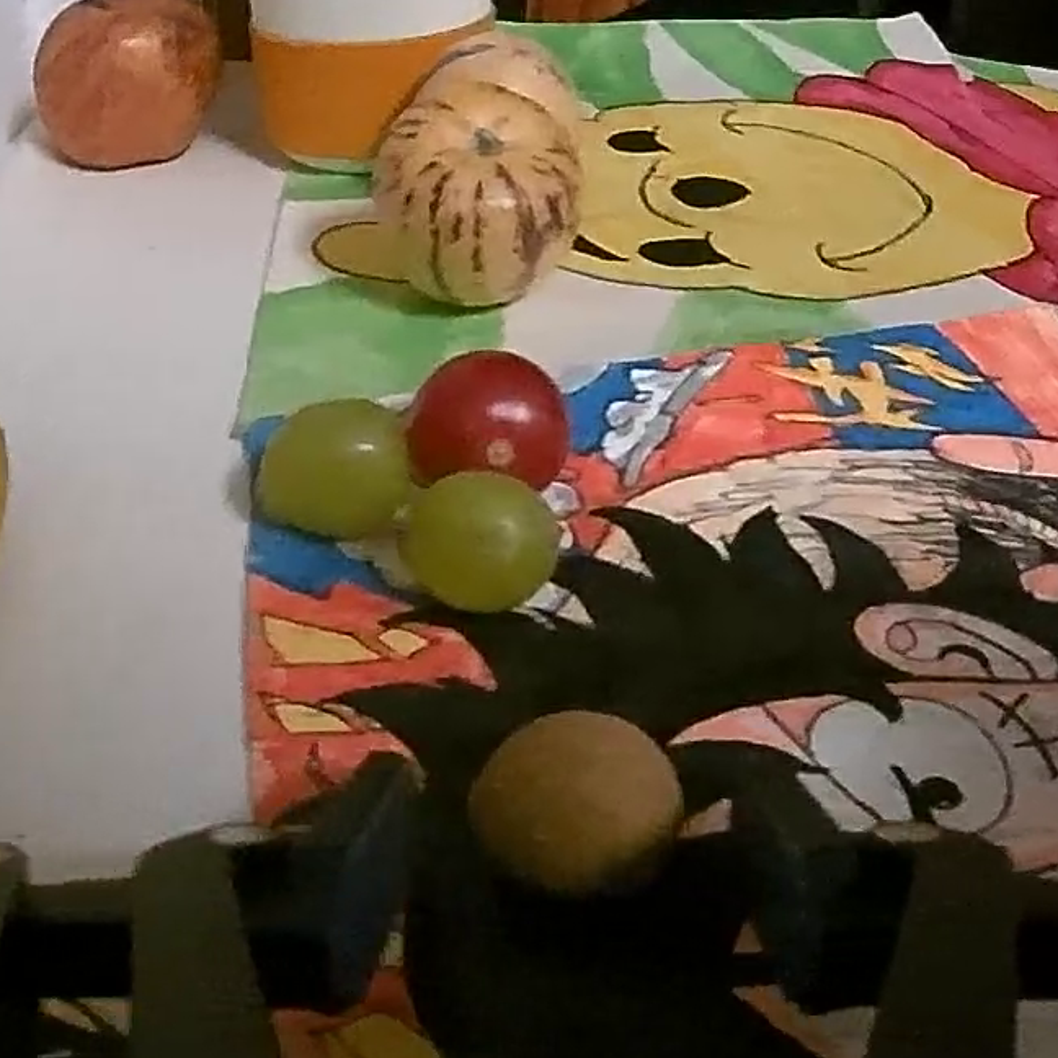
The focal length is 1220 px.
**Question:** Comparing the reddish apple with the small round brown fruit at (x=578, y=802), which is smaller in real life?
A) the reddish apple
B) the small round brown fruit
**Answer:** B)

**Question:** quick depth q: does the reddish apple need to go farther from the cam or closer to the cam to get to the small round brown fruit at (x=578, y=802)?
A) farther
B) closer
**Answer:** B)

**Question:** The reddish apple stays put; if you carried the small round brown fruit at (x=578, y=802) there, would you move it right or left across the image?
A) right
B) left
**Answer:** B)

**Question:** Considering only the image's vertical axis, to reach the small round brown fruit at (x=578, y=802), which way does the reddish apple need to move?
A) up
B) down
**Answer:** B)

